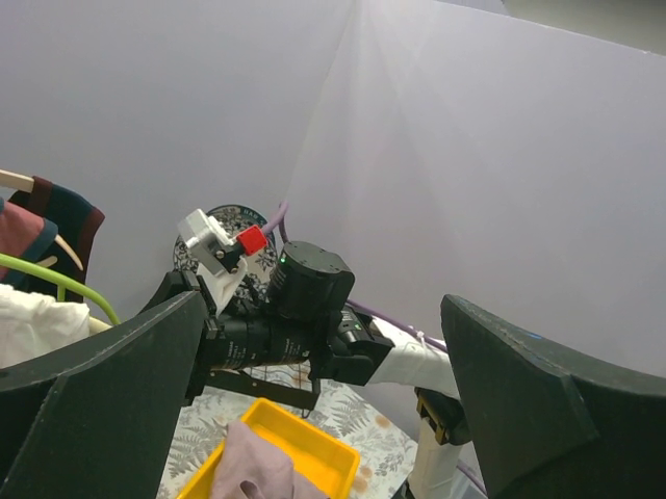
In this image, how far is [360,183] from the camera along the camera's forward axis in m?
1.072

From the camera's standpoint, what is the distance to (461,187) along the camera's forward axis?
0.905 meters

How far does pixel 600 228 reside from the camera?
75.8 centimetres

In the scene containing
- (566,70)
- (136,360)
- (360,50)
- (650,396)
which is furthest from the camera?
(360,50)

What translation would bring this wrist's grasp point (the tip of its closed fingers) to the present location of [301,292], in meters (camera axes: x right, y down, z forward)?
(-0.019, 0.016, 0.203)

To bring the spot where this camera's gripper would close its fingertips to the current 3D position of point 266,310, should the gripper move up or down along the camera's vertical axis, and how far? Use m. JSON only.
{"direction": "down", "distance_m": 0.033}

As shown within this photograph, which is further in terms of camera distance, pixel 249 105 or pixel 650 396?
pixel 249 105

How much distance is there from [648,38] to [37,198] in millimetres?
3280

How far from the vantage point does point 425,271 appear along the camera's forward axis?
3.228ft

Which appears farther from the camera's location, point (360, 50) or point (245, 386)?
point (360, 50)

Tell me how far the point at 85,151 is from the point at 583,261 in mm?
979

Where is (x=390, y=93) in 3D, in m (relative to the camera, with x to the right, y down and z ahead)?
(0.160, -0.390, 0.989)

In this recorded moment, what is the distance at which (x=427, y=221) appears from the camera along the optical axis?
96.5 cm

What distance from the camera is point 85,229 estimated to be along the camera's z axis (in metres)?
0.478

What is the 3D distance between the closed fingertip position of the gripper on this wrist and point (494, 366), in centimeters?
6.5

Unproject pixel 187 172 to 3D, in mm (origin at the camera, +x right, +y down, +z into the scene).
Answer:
(-321, -191, 954)

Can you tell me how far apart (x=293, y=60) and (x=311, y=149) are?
0.241 meters

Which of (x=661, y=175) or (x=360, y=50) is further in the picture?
(x=360, y=50)

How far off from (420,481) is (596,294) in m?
0.482

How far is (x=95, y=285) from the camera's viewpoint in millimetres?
924

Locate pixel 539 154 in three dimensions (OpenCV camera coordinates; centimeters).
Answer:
(42.7, -19.7, 80.5)

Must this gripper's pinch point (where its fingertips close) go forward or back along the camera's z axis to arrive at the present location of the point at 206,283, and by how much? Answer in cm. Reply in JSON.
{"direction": "forward", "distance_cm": 18.4}

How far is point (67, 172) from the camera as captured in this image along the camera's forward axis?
0.765 metres

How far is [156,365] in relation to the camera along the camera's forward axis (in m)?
0.109

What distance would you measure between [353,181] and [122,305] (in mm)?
663

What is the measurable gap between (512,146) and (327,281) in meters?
0.659

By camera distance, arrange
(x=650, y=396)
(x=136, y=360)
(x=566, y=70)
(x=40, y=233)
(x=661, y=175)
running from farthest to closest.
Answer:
(x=566, y=70) → (x=661, y=175) → (x=40, y=233) → (x=136, y=360) → (x=650, y=396)
